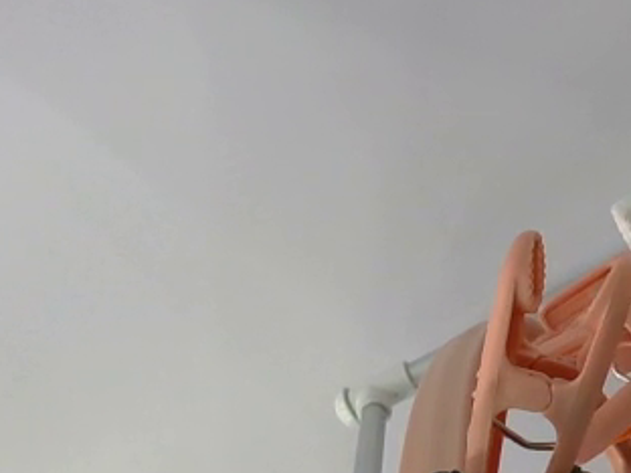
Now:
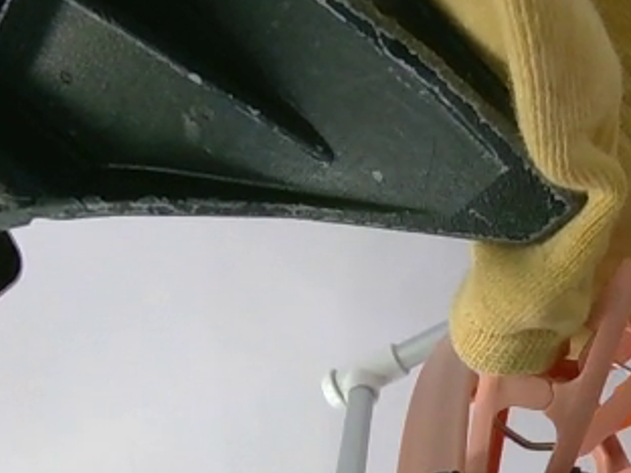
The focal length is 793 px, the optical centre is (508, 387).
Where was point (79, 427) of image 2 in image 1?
[88, 445]
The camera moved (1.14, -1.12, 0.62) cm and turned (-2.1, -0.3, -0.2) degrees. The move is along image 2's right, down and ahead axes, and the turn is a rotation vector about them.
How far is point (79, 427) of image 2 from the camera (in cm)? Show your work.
Same point in image 1: (88, 445)
Lens distortion: small
Corrected for the turn = (88, 445) rotated by (2.1, 0.3, 0.2) degrees = (94, 414)
Shift in x = 94 − 79 = 15 px
Pixels from centre = 94 − 508 = -414 px
Depth = (focal length × move right − pixels from centre × move ahead) / shift = (793 × 1.14 − (-414) × 0.62) / 15 = (904.02 − (-256.68)) / 15 = 1160.7 / 15 = 77.4 cm
